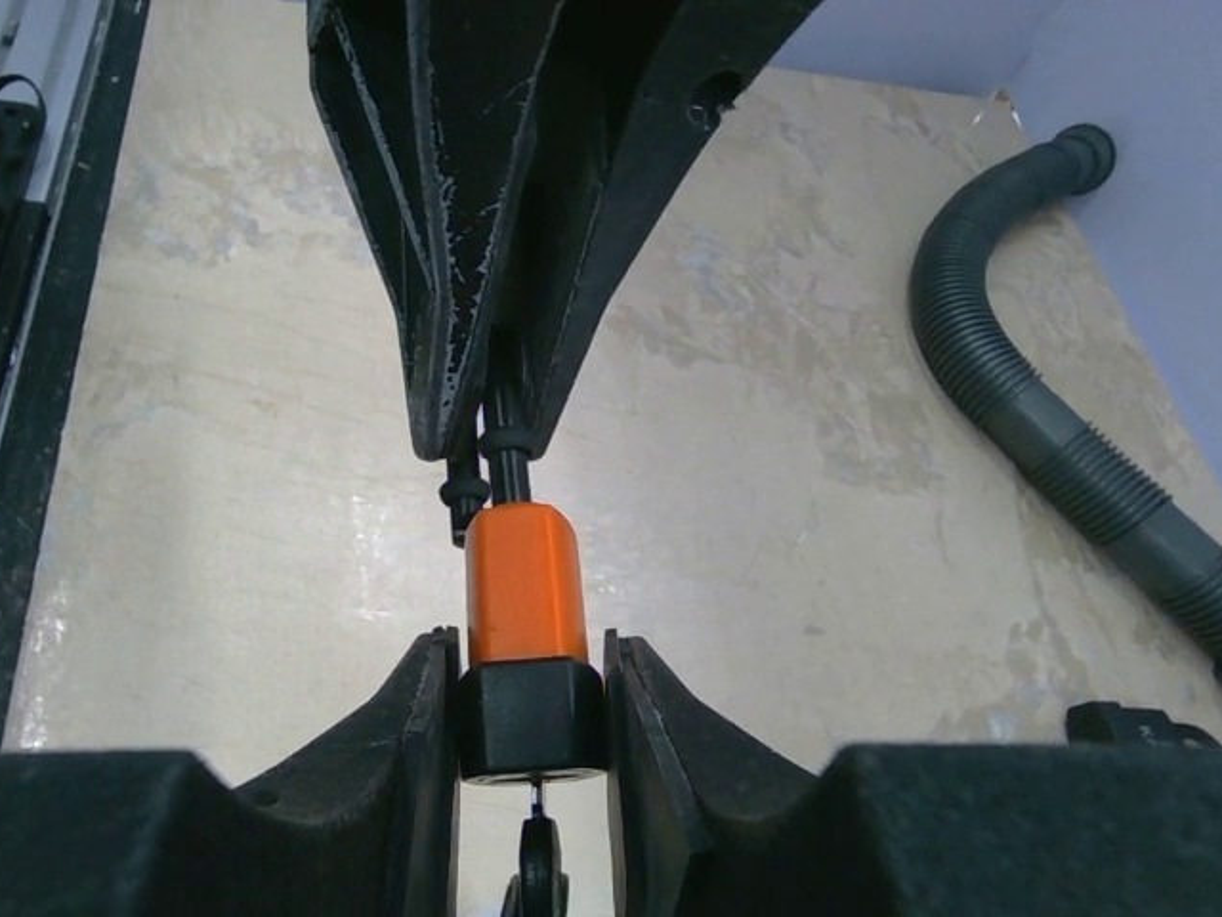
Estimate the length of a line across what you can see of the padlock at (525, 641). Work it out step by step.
True size ~ 4.3 cm
Endpoints: (518, 502), (533, 780)
Size in pixels = sqrt((533 - 518)**2 + (780 - 502)**2) = 278 px
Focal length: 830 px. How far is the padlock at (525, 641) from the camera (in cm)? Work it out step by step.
Depth = focal length * true size / size in pixels = 830 * 4.3 / 278 = 12.8 cm
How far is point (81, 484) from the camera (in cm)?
38.7
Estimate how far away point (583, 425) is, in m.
0.47
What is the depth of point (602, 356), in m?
0.49
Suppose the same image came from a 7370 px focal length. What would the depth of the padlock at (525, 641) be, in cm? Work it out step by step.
Depth = focal length * true size / size in pixels = 7370 * 4.3 / 278 = 114.0 cm
